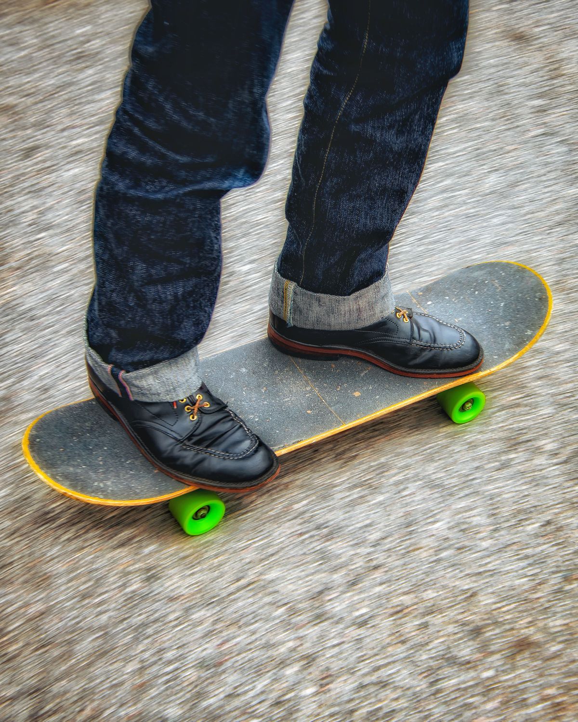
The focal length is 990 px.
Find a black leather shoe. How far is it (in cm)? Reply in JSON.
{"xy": [388, 345], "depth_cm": 130.8}
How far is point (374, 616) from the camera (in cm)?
115.6
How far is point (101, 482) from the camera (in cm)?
119.3
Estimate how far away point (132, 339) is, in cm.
114.3
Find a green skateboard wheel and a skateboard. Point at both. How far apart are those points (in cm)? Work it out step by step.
Green skateboard wheel: pixel (197, 511), depth ~ 122.3 cm
Skateboard: pixel (297, 395), depth ~ 129.7 cm
Difference across the image ~ 18.8 cm
Depth difference = 129.7 - 122.3 = 7.4 cm
Total distance = sqrt(difference across the image**2 + depth difference**2) = sqrt(18.8**2 + 7.4**2) = 20.2 cm
